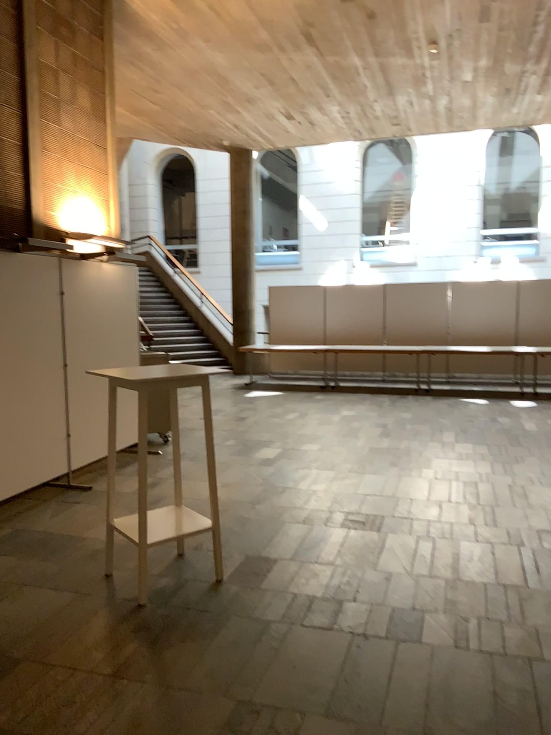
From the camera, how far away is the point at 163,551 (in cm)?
374

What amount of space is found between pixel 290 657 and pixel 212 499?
3.28 ft

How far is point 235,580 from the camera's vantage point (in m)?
3.40

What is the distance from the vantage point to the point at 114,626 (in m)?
2.92

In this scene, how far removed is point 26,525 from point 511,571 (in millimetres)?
3182

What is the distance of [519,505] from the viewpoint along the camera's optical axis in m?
4.53

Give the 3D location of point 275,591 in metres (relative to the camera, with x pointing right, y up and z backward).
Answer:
(0.01, -1.24, -3.27)

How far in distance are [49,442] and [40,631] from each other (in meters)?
2.26

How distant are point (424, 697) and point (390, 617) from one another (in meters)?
0.62

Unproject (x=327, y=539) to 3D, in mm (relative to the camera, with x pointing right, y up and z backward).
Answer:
(342, -1167, -3961)

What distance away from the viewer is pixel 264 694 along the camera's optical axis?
240cm

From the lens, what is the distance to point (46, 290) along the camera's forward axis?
4848 mm

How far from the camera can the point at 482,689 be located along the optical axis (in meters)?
2.43

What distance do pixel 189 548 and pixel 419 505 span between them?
179 cm

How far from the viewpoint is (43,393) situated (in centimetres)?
485

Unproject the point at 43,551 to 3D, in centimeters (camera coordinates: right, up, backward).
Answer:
(-144, -119, -381)

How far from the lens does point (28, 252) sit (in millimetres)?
4645
